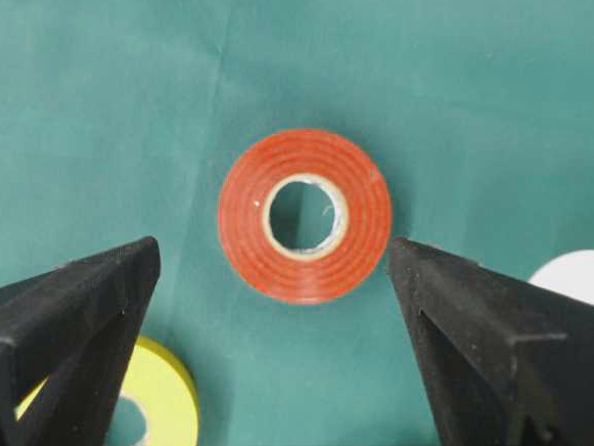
How far does the green cloth located at 85,84 lie from the point of view of this shot?
0.282 m.
From this vantage point, how far off is the point at 461,109?
0.298 m.
Find the depth of the flat orange tape roll located at 306,217.
0.292 m.
